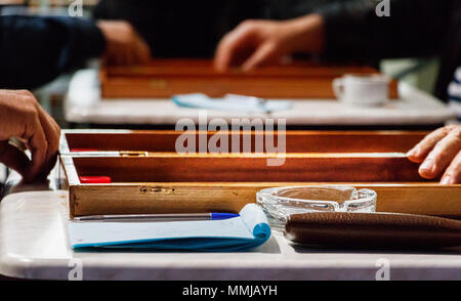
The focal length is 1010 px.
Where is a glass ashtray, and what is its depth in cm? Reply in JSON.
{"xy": [312, 201], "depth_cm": 86.4}
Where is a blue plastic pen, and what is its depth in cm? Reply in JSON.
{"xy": [155, 217], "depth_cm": 86.8}
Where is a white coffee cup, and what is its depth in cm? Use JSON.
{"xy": [362, 89], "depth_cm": 149.5}
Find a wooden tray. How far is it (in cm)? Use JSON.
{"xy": [223, 84], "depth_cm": 154.2}
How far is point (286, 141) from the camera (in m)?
1.037
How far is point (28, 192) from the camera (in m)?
0.962
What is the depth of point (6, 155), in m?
1.009
